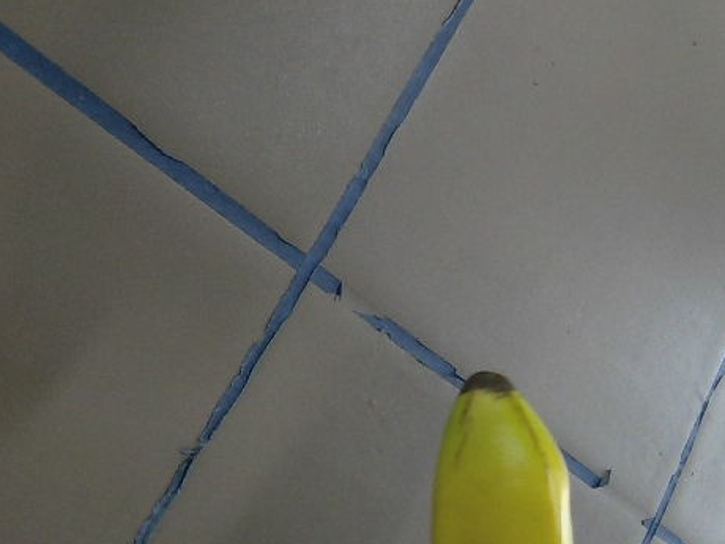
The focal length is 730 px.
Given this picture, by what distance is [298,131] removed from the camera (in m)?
0.378

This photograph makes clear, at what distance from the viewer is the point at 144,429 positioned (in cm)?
34.7

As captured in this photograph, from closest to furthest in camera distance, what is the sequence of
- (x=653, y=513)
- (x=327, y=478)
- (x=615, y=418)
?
(x=327, y=478) → (x=615, y=418) → (x=653, y=513)

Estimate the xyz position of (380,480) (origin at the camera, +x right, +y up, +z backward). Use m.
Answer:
(0.011, -0.122, -0.426)

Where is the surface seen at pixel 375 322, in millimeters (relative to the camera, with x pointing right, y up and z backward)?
(8, -29, -415)

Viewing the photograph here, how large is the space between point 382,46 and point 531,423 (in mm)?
228

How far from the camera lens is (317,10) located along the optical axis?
0.378m

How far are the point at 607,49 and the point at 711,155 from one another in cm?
14.8

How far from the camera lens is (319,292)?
1.287 feet

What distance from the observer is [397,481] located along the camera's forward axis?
0.433 m

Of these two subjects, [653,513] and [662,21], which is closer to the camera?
[662,21]

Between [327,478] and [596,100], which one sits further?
[596,100]

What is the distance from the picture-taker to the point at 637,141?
52.7 centimetres

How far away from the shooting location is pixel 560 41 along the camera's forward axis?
47.6cm

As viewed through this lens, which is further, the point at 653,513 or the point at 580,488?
the point at 653,513

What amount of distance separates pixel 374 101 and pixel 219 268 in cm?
12.5

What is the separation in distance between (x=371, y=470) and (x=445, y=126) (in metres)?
0.205

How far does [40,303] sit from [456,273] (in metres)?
0.232

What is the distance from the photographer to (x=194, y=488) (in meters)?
0.363

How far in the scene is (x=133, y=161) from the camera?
334mm

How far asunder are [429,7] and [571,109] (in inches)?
5.11

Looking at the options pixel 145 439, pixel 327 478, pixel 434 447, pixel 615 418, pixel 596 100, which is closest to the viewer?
pixel 145 439

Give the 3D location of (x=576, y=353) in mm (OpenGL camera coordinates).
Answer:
(151, -58, -511)
